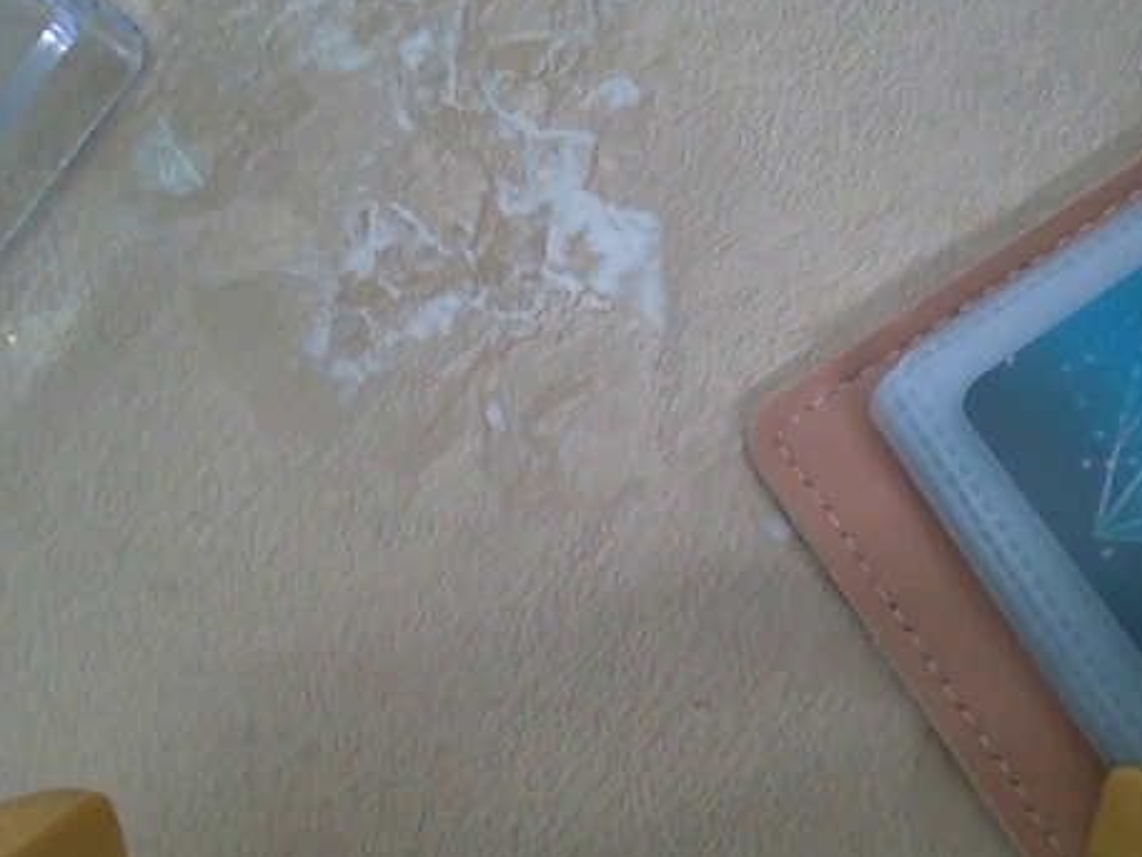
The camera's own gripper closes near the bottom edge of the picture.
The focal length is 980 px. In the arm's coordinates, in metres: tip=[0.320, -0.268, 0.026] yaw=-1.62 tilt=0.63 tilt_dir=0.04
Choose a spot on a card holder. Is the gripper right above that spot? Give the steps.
Card holder: at (825, 459)
Going straight down, the gripper lands at: (602, 805)
Error right in the image: about 0.024 m
Error up in the image: about 0.036 m
Image right, in the arm's axes = (cos(yaw), sin(yaw)) = (cos(-1.62), sin(-1.62)) = (-0.049, -0.999)
Image up, in the arm's axes = (-sin(yaw), cos(yaw)) = (0.999, -0.049)
Move = error right * image right + error up * image up = 0.024 * (-0.049, -0.999) + 0.036 * (0.999, -0.049) = (0.035, -0.026) m
New position = tip + move = (0.320, -0.268) + (0.035, -0.026) = (0.355, -0.294) m
Distance to move = sqrt(0.035^2 + (-0.026)^2) = 0.044 m
Lined up (within 0.02 m)? 0.044 >= 0.02, so no
